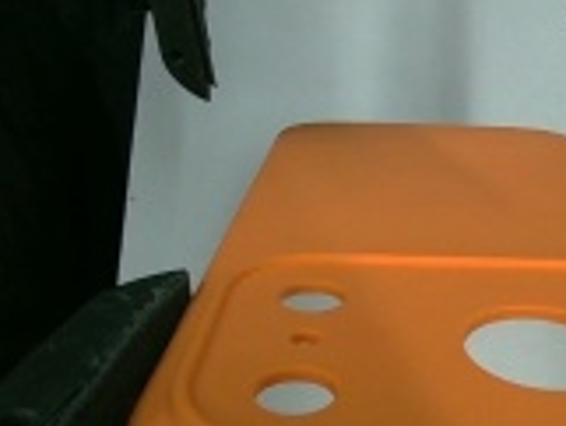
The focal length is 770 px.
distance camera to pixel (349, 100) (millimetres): 265
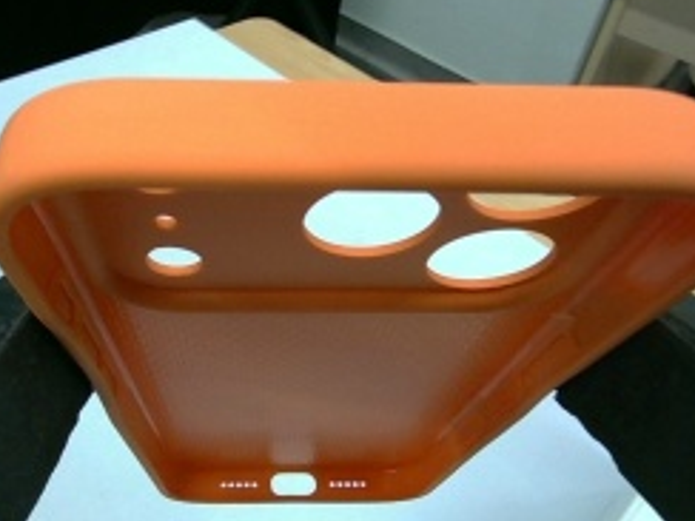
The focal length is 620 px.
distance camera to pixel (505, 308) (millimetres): 84
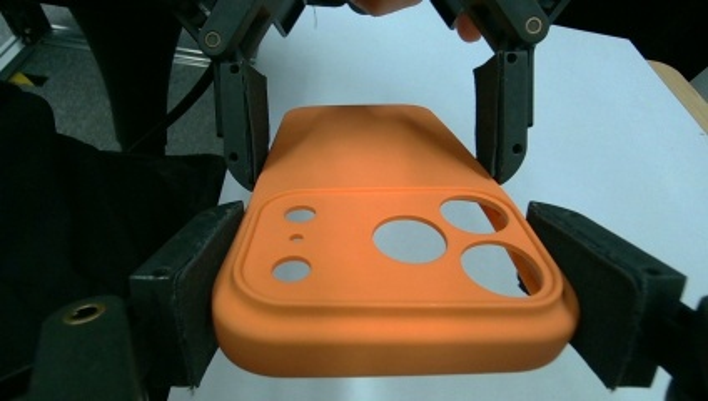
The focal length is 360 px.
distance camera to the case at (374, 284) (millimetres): 66
